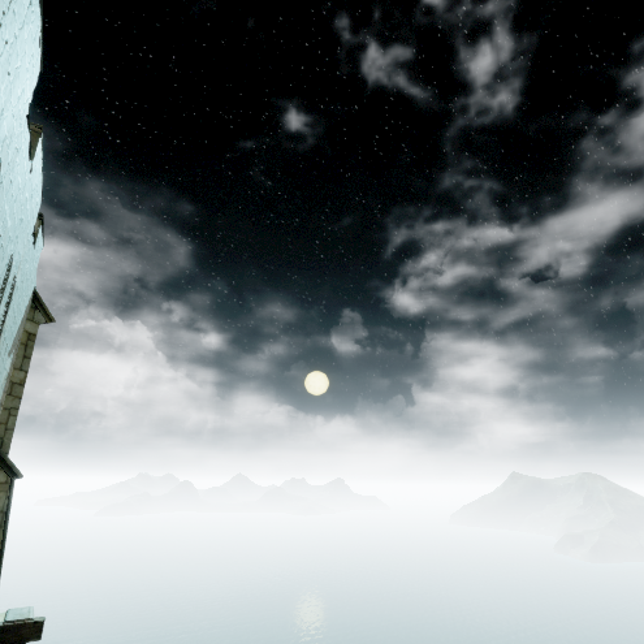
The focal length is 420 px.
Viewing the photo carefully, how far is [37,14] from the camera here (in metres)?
5.97

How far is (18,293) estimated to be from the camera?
369 inches

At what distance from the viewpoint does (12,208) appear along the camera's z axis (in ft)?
22.8

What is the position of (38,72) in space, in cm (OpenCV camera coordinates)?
(-433, -376, 678)

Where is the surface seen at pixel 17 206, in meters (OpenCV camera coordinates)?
(-5.11, -1.88, 7.31)

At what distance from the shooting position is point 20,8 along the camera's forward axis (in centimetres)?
514

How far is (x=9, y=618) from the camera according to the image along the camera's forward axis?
1002 cm

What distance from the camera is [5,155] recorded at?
19.2ft

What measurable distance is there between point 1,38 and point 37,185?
4.74 meters

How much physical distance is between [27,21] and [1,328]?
5346 millimetres

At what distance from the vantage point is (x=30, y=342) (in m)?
11.7

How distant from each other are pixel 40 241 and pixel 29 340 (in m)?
2.74

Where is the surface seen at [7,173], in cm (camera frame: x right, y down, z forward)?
(-440, -202, 612)

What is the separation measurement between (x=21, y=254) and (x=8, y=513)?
22.1ft

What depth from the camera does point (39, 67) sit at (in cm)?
679

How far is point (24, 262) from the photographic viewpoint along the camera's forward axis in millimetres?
9228

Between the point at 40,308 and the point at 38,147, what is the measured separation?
5.69 meters
